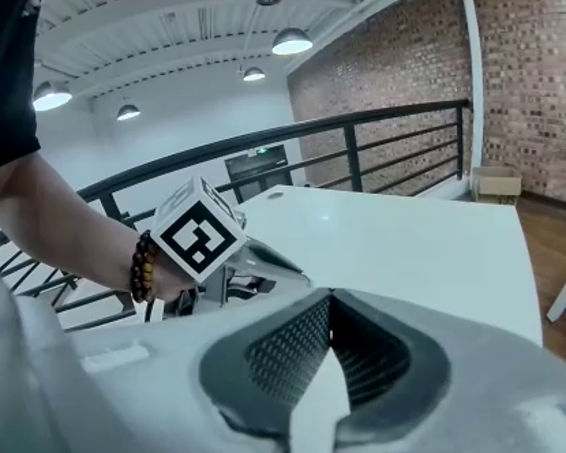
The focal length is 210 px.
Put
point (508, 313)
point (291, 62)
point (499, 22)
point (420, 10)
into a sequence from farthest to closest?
point (291, 62), point (420, 10), point (499, 22), point (508, 313)

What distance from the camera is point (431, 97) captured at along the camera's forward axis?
5.409 ft

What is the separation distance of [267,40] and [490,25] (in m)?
3.783

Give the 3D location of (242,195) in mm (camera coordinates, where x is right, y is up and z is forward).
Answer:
(-1049, 753, 5290)

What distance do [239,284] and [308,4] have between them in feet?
12.882

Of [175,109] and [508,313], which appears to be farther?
[175,109]

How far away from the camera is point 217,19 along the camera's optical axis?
2.241m

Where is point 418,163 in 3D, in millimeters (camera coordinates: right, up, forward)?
(1816, 812, 2301)

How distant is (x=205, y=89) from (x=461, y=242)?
17.839ft

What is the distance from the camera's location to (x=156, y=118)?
4.139 metres

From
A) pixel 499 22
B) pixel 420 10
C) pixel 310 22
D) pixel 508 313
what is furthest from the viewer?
pixel 310 22

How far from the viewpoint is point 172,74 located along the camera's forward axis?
3.800 meters

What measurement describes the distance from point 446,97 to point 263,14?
10.142 ft

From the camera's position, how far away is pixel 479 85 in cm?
102.5

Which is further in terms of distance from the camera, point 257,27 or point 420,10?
point 257,27

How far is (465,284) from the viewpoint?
230 mm

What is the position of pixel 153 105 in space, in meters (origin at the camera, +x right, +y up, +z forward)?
(-3.105, 2.520, 4.004)

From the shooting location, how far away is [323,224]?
1.670 feet

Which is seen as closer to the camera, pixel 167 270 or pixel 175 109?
pixel 167 270

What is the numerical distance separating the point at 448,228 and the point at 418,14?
273.2 centimetres

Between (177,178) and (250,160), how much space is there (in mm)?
2031

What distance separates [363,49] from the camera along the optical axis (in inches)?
85.62

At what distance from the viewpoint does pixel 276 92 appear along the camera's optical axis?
4549mm
